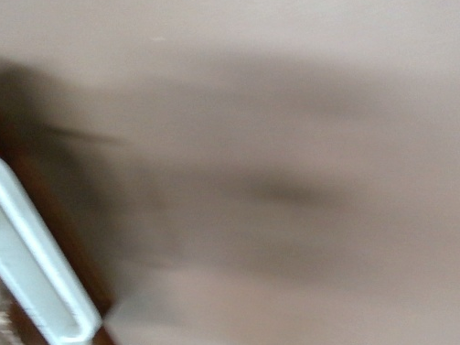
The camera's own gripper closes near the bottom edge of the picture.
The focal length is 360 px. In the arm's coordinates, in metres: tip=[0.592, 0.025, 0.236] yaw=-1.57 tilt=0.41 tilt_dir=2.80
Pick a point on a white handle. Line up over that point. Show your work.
White handle: pixel (32, 263)
Where the gripper would land: (292, 148)
Offset right in the picture: about -0.210 m
Offset up in the picture: about -0.058 m
Picture right, in the arm's axes = (cos(yaw), sin(yaw)) = (cos(-1.57), sin(-1.57)) = (0.001, -1.000)
Picture up, in the arm's axes = (-sin(yaw), cos(yaw)) = (1.000, 0.001)
Move = offset right * picture right + offset up * picture up = -0.210 * (0.001, -1.000) + (-0.058) * (1.000, 0.001) = (-0.058, 0.210) m
Target = tip + move = (0.592, 0.025) + (-0.058, 0.210) = (0.534, 0.235) m
Distance to move = sqrt((-0.058)^2 + 0.210^2) = 0.218 m
Lined up already (within 0.02 m)? 0.218 >= 0.02, so no
